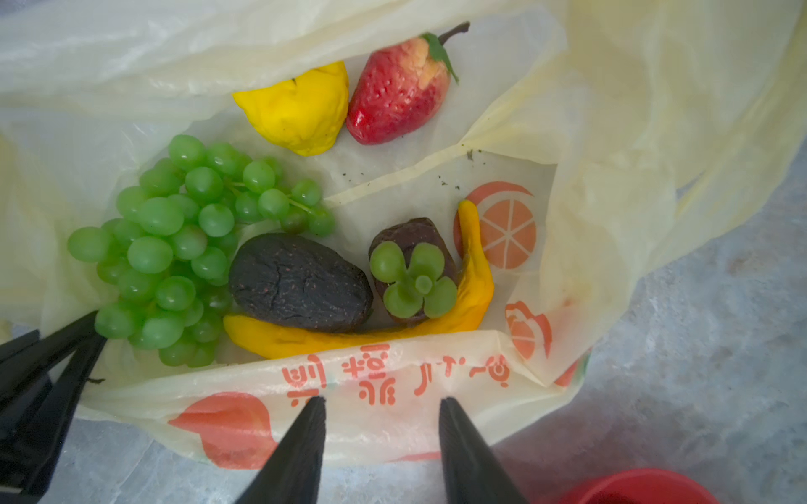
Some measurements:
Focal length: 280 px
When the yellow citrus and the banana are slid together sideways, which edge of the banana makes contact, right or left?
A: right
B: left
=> B: left
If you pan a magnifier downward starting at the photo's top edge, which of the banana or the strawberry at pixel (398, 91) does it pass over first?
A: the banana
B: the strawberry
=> B: the strawberry
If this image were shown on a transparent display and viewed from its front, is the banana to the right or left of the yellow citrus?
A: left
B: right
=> B: right
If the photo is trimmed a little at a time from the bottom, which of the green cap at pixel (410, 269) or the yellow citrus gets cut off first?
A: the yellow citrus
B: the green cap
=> B: the green cap
